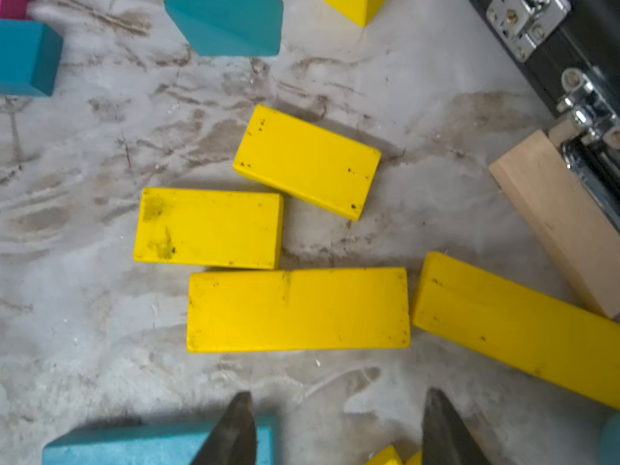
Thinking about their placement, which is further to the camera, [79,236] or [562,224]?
[79,236]

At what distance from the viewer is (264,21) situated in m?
0.194

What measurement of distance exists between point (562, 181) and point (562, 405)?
0.290 feet

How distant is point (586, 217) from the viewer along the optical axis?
170 millimetres

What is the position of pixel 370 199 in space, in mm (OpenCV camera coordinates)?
(29, -15, 192)

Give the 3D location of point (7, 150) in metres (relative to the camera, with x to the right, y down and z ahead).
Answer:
(-0.144, -0.038, 0.208)

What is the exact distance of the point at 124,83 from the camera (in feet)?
0.676

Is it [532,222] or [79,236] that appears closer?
[532,222]

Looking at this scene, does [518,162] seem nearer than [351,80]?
Yes

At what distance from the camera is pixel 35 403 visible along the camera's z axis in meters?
0.198

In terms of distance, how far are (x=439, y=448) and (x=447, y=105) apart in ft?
0.495

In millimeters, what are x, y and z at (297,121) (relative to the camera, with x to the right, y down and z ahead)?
(-5, -47, 183)

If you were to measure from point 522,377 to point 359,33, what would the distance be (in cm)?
16.5

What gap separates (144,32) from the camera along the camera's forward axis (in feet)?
0.681

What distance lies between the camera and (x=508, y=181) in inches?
6.94

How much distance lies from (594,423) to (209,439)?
0.171 m

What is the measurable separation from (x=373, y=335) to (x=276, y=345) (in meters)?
0.039

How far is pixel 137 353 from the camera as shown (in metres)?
0.196

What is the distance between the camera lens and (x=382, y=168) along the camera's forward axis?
0.633ft

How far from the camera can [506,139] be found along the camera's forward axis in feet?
0.619
